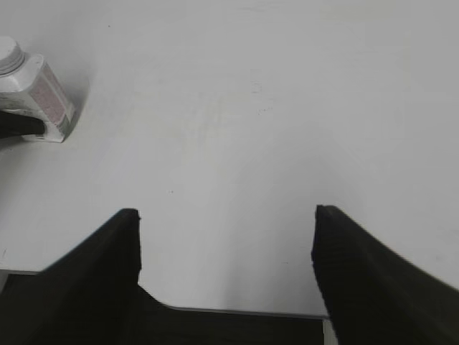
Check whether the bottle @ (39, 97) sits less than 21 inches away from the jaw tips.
Yes.
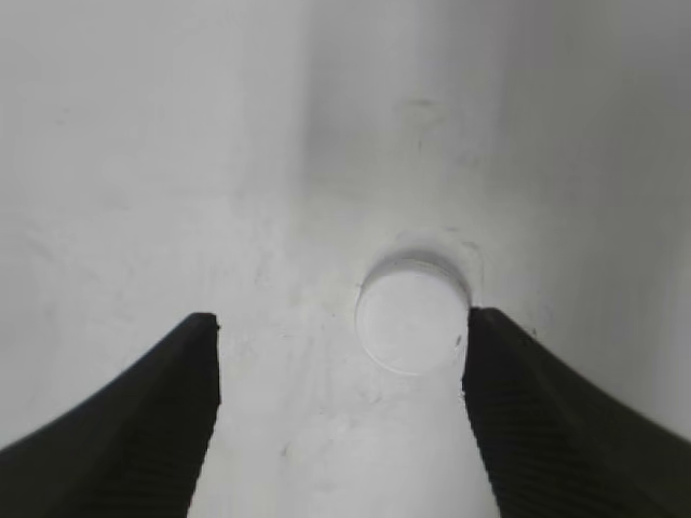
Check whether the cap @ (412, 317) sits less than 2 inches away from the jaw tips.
No.
